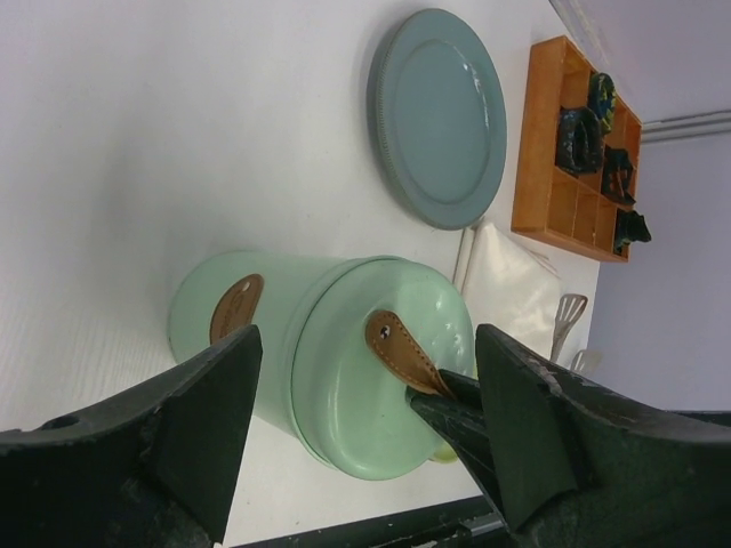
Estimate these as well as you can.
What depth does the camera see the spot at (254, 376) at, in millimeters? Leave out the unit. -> 138
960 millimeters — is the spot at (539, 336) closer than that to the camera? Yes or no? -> yes
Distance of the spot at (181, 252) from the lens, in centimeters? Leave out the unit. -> 30.0
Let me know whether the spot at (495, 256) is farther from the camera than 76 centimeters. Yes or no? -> no
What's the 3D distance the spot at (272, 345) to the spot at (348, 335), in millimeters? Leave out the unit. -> 39
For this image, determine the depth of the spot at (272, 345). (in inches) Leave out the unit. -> 8.0
